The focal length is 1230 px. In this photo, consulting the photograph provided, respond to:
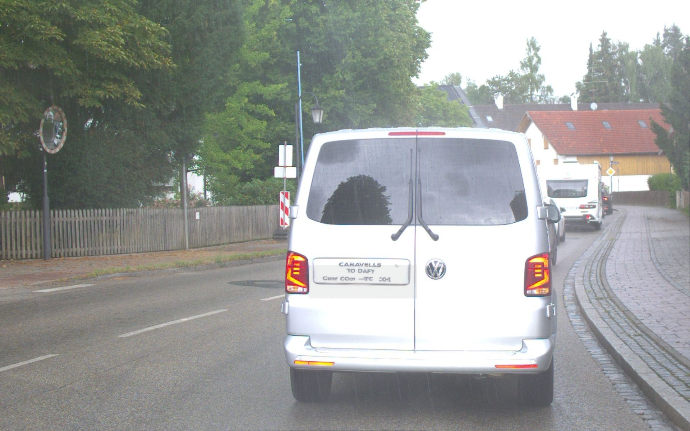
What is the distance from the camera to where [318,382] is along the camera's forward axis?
7933 mm

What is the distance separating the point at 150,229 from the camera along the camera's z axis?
2763 centimetres

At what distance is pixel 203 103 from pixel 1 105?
19.5ft

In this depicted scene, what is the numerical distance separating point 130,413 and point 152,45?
1625 cm

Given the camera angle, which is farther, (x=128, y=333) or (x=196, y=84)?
(x=196, y=84)

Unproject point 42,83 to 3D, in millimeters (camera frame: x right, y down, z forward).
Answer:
(-6072, -2579, 24947)

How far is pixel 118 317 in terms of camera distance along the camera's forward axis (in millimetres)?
14803

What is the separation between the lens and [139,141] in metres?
26.9

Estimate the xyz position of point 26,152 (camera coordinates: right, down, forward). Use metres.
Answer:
(-6.78, -1.25, 26.44)

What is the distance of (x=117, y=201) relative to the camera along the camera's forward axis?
27.1 m

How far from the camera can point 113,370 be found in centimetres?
1071

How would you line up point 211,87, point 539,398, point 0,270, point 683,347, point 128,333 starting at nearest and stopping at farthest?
point 539,398, point 683,347, point 128,333, point 0,270, point 211,87

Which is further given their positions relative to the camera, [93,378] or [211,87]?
[211,87]

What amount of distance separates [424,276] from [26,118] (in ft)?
55.4

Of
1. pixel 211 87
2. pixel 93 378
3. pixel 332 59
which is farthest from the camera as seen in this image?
pixel 332 59

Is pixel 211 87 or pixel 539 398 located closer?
pixel 539 398

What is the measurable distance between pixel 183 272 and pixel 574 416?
1562 cm

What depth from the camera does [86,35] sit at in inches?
922

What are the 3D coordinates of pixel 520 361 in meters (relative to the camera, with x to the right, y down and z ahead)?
(1.12, 0.95, 7.78)

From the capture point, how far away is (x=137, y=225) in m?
27.2

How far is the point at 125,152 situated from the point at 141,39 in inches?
142

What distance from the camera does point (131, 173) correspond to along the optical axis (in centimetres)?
2701

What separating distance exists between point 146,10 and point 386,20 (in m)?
21.5
